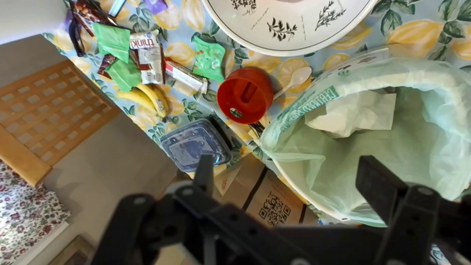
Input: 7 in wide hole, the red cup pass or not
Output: yes
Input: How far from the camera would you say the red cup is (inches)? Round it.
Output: 26
